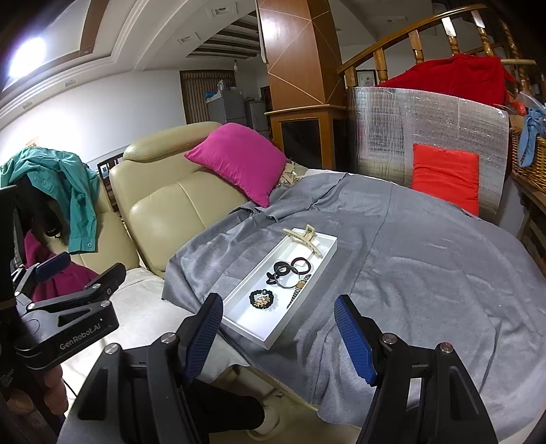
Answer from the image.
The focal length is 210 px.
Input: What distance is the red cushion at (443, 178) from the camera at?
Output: 76.6 cm
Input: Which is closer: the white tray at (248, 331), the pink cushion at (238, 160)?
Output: The white tray
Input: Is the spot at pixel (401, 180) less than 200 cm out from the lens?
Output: Yes
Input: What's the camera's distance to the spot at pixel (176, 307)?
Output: 49.7 cm
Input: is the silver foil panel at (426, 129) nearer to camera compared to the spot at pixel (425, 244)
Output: No
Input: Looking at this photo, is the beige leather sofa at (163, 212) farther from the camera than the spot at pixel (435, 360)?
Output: Yes
